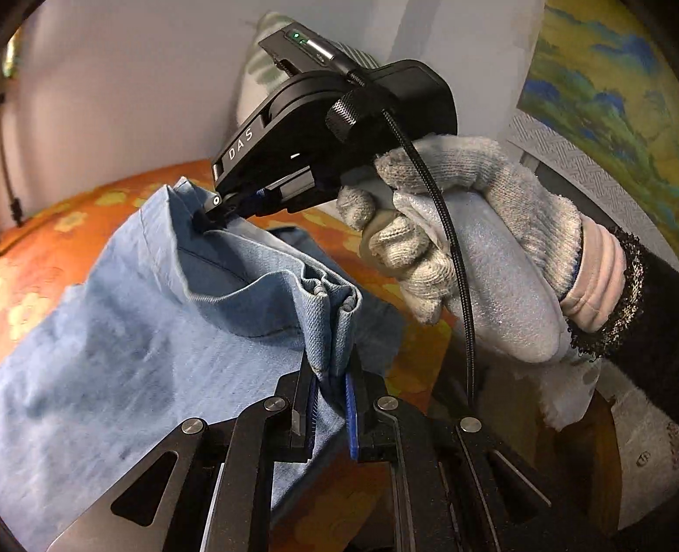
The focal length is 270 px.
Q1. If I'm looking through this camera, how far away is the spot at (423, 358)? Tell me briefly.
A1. Maybe 10.2 inches.

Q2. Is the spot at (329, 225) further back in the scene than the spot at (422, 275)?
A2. yes

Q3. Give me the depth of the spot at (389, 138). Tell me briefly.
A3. 4.0 inches from the camera.

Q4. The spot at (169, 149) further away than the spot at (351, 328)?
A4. yes

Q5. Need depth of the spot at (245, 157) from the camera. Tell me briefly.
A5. Around 4.4 inches.

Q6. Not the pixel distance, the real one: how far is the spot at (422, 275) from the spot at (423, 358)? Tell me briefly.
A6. Looks like 7.0 inches.

